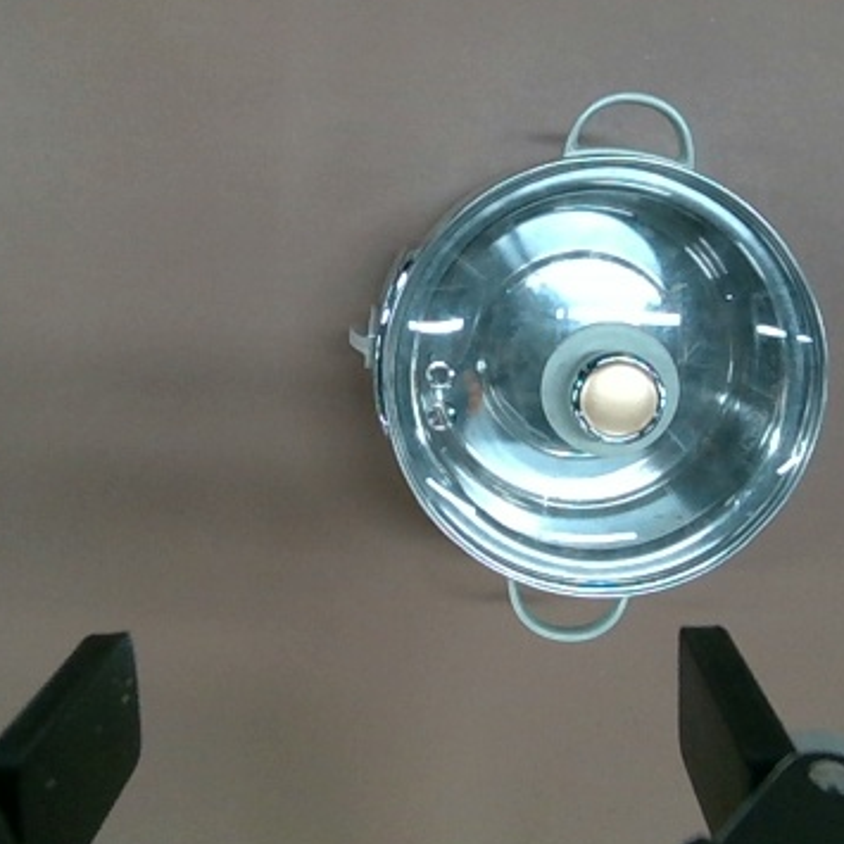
Input: Edge to edge, how wide is the lidded steel pot? (in centimetres) A rough figure will do. Just the number.
Output: 24
